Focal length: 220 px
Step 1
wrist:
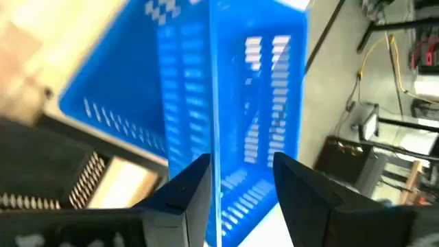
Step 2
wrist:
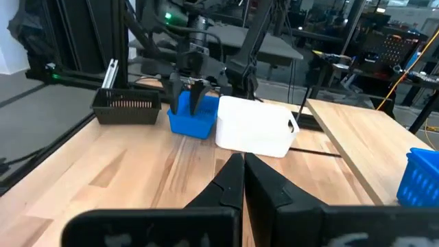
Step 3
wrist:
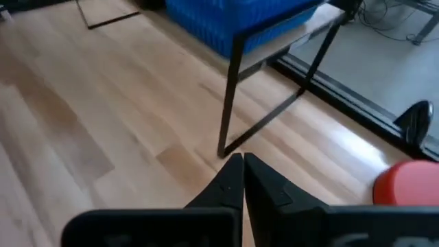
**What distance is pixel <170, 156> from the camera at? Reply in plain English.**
Depth: 0.29 meters.

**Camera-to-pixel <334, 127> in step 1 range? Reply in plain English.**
It's roughly 2.48 meters from the lens.

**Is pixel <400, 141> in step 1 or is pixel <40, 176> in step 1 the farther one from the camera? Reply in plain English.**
Pixel <400, 141> in step 1, it's more distant.

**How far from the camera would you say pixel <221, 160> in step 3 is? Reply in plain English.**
Roughly 0.30 meters from the viewpoint.

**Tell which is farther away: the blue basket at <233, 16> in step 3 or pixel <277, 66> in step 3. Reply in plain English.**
The farther one is pixel <277, 66> in step 3.

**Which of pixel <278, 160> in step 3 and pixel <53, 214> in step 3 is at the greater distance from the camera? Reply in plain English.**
Pixel <278, 160> in step 3 sits farther back.

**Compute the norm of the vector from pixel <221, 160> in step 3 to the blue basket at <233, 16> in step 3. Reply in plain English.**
About 0.19 meters, straight-line.

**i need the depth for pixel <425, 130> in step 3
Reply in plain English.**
0.33 meters or so.

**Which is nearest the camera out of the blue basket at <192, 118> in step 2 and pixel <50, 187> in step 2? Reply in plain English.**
Pixel <50, 187> in step 2 is closer.

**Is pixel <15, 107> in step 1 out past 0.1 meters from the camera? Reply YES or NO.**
YES

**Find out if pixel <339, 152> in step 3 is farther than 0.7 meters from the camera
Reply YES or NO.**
NO

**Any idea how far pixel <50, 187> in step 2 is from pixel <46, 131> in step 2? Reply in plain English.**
That's roughly 1.84 meters.

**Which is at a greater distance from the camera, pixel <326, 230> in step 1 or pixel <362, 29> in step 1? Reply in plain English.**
Pixel <362, 29> in step 1, it's more distant.

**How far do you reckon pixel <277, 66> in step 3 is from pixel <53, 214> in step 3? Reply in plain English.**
approx 0.40 meters

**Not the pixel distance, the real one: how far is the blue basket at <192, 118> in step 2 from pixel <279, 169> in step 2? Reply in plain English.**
Around 0.24 meters.

